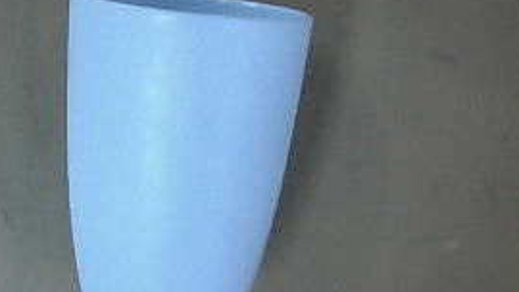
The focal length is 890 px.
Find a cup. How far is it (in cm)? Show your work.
Location: (185, 81)
Endpoints: (68, 159), (282, 180)
Size in the image = √((282 - 68)² + (180 - 159)²) = 215 px
True size ≈ 6.9 cm
Depth = focal length × true size / size in the image = 890 × 6.9 / 215 = 28.6 cm
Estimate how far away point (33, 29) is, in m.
0.330
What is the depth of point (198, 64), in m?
0.260
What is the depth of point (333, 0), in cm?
33.0
